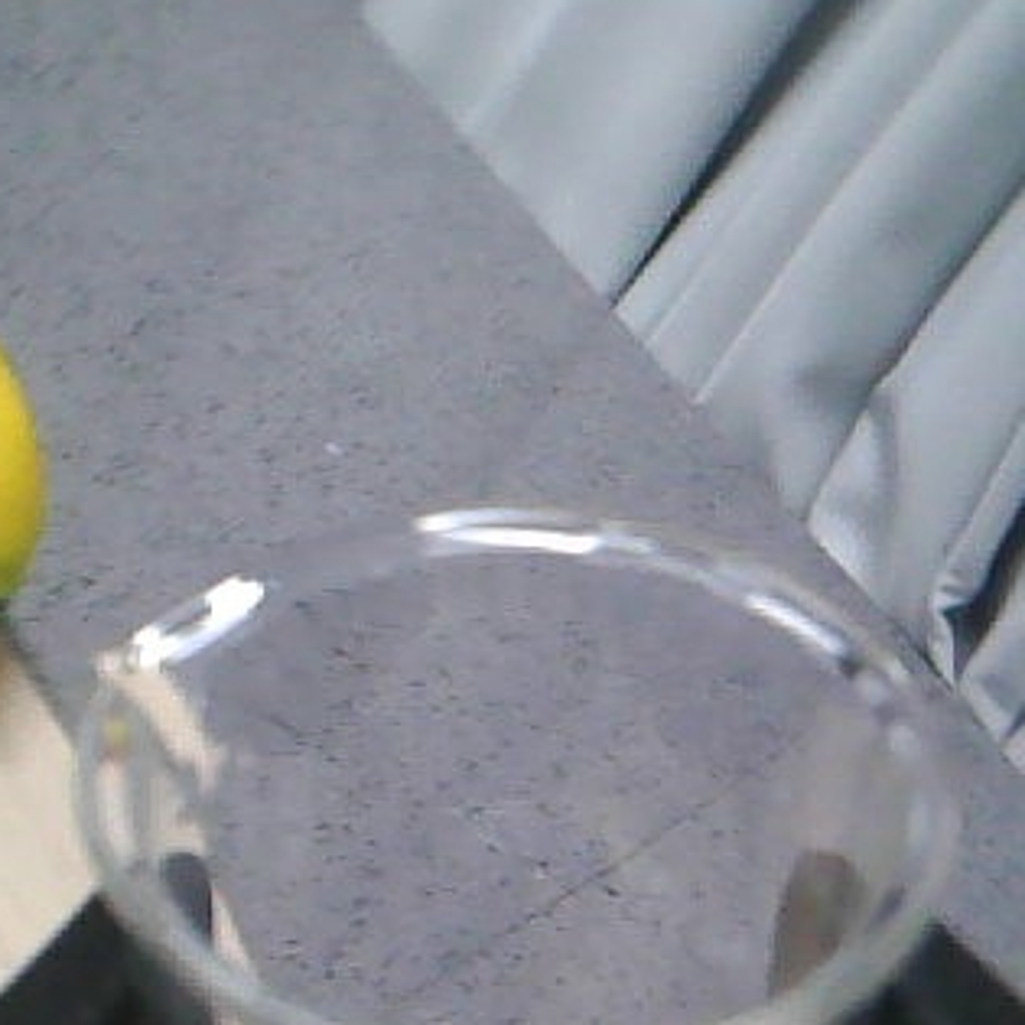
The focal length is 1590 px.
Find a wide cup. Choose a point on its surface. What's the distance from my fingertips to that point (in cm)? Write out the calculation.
Where the fingertips would meet: pixel (525, 967), depth ≈ 11.7 cm
Wide cup: pixel (551, 958), depth ≈ 12.2 cm
Ahead = object depth - fingertip depth = 12.2 - 11.7 = 0.5 cm
Right of the fingertips ≈ 0.2 cm
Down from the fingertips ≈ 0.1 cm
Total distance = √(ahead² + right² + down²) = √(0.5² + 0.2² + 0.1²) = 0.5 cm
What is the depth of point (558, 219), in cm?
65.9
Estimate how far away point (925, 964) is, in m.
0.096
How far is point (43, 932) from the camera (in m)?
0.296
